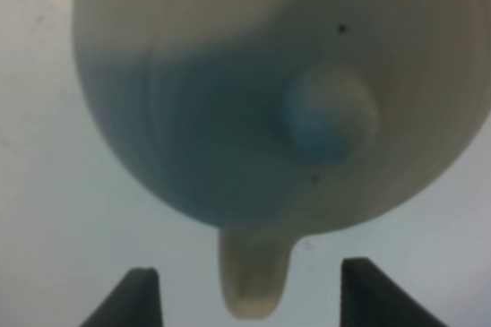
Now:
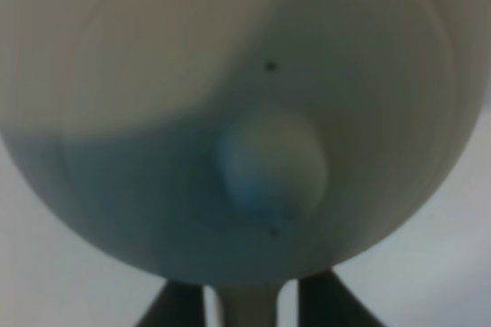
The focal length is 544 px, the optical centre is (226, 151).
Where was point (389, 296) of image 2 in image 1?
[427, 272]
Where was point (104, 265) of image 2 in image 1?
[158, 237]
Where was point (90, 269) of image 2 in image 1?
[146, 240]
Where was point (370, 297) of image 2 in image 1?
[409, 273]
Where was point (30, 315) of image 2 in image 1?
[88, 285]
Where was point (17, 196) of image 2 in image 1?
[83, 170]
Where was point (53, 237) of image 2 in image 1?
[113, 209]
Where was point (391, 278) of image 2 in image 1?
[429, 253]
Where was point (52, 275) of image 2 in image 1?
[110, 246]
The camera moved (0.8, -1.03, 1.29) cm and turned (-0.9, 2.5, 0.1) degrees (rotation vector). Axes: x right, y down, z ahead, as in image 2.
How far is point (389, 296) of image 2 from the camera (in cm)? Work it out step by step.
Same point in image 1: (427, 272)
Lens distortion: small
Without the rotation = (427, 272) rotated by (0.9, -2.5, -0.1) degrees = (400, 261)
Parallax in y = 261 - 296 = -35 px
Pixels from centre = 261 - 151 = 110 px
Depth = (focal length · move down - pixels from centre · move ahead) / parallax = (544 · (-1.03) - 110 · 1.29) / (-35) = (-560.32 - 141.9) / (-35) = -702.22 / (-35) = 20.1 cm
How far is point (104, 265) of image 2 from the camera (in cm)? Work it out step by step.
Same point in image 1: (158, 237)
Lens distortion: small
Without the rotation = (158, 237) rotated by (0.9, -2.5, -0.1) degrees = (134, 229)
Parallax in y = 229 - 265 = -36 px
Pixels from centre = 229 - 151 = 78 px
Depth = (focal length · move down - pixels from centre · move ahead) / parallax = (544 · (-1.03) - 78 · 1.29) / (-36) = (-560.32 - 100.62) / (-36) = -660.94 / (-36) = 18.4 cm
